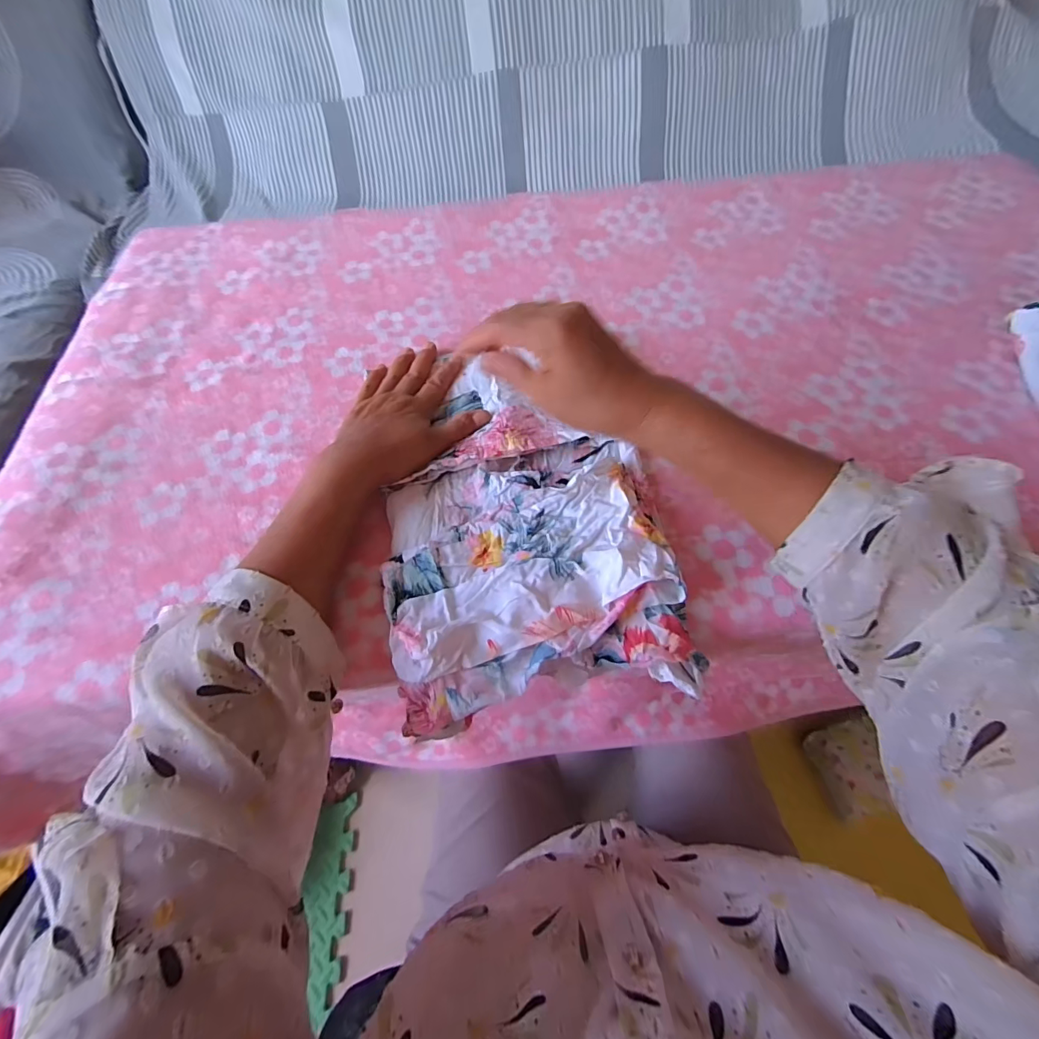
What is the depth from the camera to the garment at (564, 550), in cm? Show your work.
Opposite edges: (468, 364), (468, 727)
True size parallel to the image plane ≈ 28.8 cm
Apparent size = 727 − 364 = 363 px
Focal length ≈ 450 px
Depth = focal length × true size / apparent size = 450 × 28.8 / 363 = 35.7 cm
